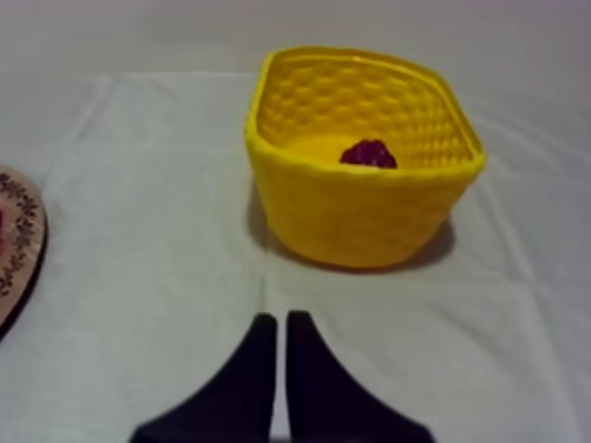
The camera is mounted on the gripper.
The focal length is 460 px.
Query: Which has the larger depth value, point x=146, y=50 or the yellow basket at x=362, y=224? Format: JSON
Result: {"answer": "point x=146, y=50"}
Query: Point x=130, y=269 — depth (centimetres)? Format: JSON
Result: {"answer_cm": 34.7}
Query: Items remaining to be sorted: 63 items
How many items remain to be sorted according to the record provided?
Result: There are 63 items remaining to be sorted.
Query: So how far is the yellow basket at x=362, y=224 from point x=130, y=269 (centimetres)? Format: JSON
Result: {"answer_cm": 18.4}
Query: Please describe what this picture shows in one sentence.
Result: A dark two-fingered gripper extends over a pale covered surface holding a yellow basket with a dark purplish-red object inside, while part of a round patterned item is visible at the left edge.
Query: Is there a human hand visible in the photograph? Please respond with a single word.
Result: No
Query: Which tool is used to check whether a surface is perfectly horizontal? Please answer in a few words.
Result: A spirit level
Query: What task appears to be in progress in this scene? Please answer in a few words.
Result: Moving an object to or from a basket
